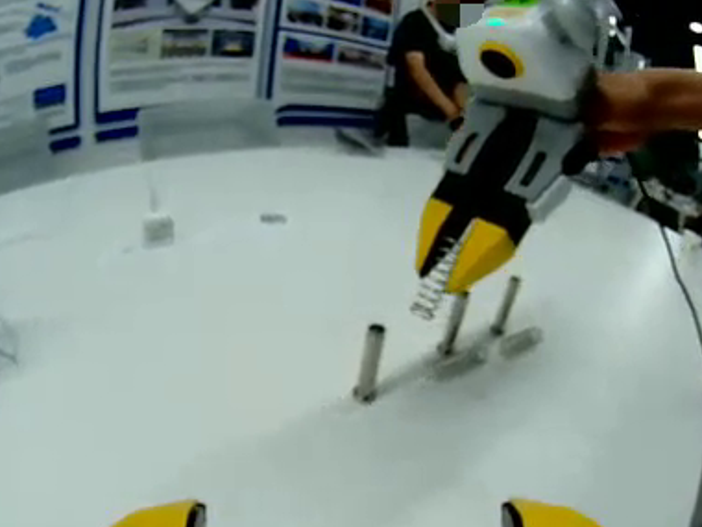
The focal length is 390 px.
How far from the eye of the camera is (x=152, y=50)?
1.65m

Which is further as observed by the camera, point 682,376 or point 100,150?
point 100,150

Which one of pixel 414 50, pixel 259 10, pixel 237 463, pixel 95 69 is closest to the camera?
pixel 237 463

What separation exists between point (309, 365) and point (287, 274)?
145 millimetres

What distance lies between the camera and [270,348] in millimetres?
296

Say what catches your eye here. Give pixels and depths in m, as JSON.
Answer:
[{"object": "pins", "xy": [372, 363], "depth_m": 0.243}]

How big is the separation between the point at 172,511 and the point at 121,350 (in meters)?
0.23

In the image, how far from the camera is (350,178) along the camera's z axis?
85.9 cm

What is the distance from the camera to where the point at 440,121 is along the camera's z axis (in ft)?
5.26

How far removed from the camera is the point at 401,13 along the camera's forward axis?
97.80 inches

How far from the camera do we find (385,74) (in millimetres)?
2672

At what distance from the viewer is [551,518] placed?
0.08m

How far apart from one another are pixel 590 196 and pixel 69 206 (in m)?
1.66

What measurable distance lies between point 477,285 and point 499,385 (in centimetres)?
17.6

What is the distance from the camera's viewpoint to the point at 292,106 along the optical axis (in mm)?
2345

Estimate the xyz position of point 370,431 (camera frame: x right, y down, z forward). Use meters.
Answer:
(0.013, 0.106, 0.232)

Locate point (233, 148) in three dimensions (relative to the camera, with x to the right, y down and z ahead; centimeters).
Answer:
(-34.0, -34.5, 108.8)
